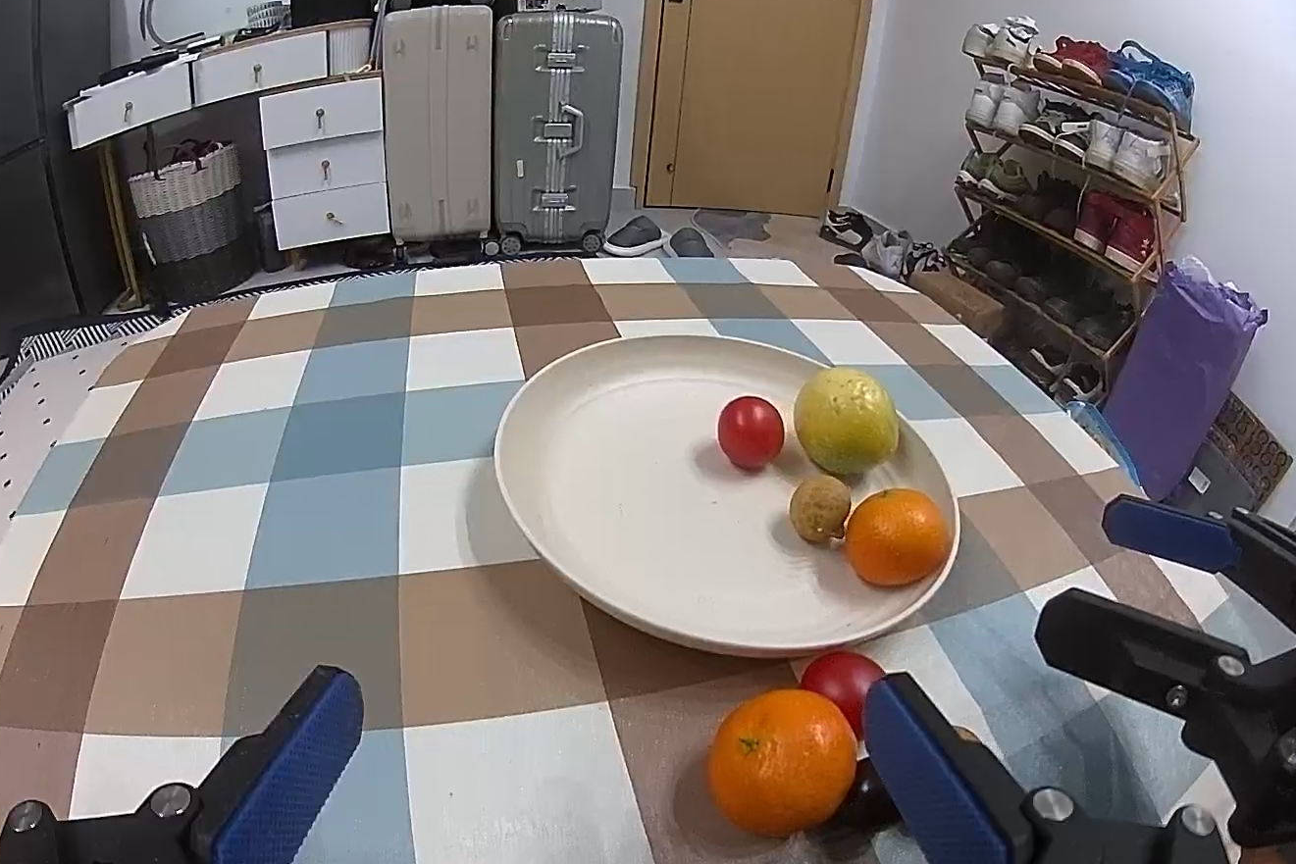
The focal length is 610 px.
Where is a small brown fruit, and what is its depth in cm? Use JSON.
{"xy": [818, 510], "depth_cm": 23.1}
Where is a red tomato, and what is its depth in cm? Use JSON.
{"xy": [750, 433], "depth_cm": 26.0}
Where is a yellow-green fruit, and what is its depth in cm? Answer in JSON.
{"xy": [846, 422], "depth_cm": 25.3}
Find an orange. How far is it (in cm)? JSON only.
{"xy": [897, 536], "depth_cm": 20.6}
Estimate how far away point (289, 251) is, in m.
1.625
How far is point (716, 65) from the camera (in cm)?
202.4
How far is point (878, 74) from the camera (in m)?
2.137
